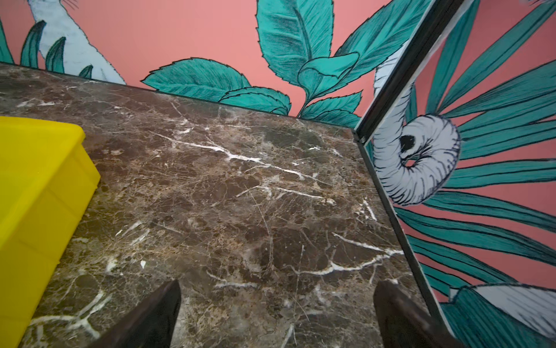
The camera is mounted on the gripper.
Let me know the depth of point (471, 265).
27.5 cm

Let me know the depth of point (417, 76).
40.4 cm

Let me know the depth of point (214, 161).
32.2 cm

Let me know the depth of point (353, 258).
27.3 cm

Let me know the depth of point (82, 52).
37.5 cm

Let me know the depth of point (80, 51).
37.4 cm

